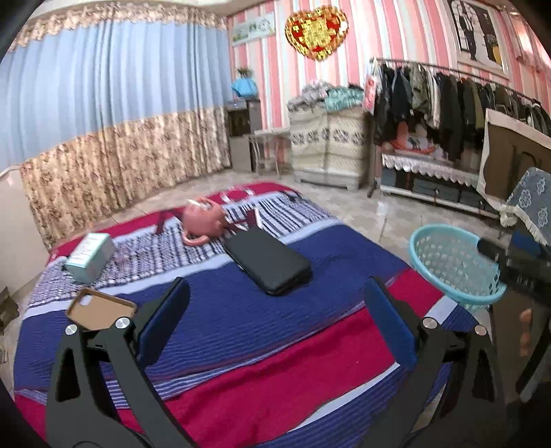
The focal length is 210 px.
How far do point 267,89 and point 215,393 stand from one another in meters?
3.059

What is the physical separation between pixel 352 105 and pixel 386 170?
2.291ft

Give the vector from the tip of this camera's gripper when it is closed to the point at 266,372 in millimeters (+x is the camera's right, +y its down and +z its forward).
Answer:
(-8, 118, 42)

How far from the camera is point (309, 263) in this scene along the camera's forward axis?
12.03 inches

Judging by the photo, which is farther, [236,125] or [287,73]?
[236,125]

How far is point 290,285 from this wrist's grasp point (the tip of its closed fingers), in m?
0.163

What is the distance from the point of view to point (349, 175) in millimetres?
1969

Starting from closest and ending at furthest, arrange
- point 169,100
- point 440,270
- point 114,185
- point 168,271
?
1. point 168,271
2. point 440,270
3. point 114,185
4. point 169,100

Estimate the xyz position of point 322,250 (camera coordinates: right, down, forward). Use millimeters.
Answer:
(79, 52, 350)

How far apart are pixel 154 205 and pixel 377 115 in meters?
2.358

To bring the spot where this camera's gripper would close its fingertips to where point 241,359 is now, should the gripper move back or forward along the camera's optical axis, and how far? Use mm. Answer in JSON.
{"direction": "forward", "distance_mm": 56}

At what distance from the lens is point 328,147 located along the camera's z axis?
1.951 m

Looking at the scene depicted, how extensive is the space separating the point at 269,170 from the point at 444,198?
85.01 inches

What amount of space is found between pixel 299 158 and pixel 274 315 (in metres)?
2.106

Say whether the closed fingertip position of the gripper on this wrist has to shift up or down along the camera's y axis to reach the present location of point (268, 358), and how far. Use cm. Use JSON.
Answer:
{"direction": "down", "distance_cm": 10.9}

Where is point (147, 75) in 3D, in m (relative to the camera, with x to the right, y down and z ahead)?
(-1.474, -1.652, 1.701)

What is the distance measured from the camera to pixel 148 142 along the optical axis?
2.047m

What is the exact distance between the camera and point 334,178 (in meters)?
2.059

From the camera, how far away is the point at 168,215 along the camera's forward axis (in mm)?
466

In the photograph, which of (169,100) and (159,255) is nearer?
(159,255)

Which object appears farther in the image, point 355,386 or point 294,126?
point 294,126

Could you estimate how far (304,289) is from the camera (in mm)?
280

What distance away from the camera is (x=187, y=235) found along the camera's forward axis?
0.386m

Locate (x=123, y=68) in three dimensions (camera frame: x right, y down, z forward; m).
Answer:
(-1.659, -1.651, 1.410)

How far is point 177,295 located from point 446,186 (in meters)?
2.183

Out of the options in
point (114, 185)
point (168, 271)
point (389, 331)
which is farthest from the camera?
point (114, 185)

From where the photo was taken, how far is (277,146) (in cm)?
265.6
